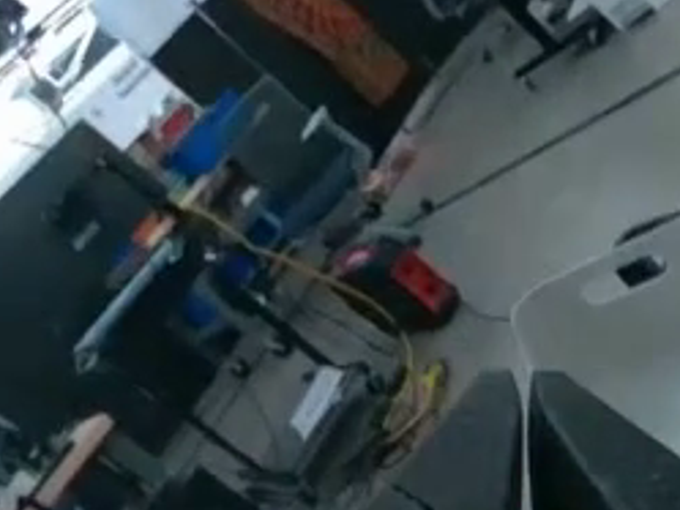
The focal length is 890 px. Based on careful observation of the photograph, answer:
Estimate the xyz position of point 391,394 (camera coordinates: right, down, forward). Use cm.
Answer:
(19.8, 51.0, 324.4)

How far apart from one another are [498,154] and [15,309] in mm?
2313

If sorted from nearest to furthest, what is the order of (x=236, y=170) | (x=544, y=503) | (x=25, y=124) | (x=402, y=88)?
(x=544, y=503), (x=236, y=170), (x=25, y=124), (x=402, y=88)

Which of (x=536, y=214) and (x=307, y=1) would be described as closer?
(x=536, y=214)

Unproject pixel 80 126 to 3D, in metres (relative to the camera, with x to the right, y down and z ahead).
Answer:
(-0.871, -0.437, 3.131)

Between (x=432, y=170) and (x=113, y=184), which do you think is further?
(x=432, y=170)

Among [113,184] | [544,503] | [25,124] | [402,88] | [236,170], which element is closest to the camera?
[544,503]

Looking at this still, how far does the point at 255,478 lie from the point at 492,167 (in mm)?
1863

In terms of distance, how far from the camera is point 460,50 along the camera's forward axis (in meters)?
5.551

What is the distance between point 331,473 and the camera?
123.53 inches

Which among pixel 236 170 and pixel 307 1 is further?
pixel 307 1

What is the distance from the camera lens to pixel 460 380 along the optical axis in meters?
2.932

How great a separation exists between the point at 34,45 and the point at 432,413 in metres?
3.086

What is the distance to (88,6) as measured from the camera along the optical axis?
4.847 metres

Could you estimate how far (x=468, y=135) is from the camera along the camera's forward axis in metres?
4.957

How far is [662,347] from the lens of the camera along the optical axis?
1.754 ft

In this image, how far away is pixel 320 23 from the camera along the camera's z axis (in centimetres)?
519.5

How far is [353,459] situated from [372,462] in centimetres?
13.4

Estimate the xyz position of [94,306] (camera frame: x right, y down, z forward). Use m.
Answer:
(-0.838, 0.180, 3.179)

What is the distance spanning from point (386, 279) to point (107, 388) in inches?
42.75

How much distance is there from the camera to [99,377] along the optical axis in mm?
3271

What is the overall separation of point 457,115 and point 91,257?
2833 millimetres

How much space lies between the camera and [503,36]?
5420mm
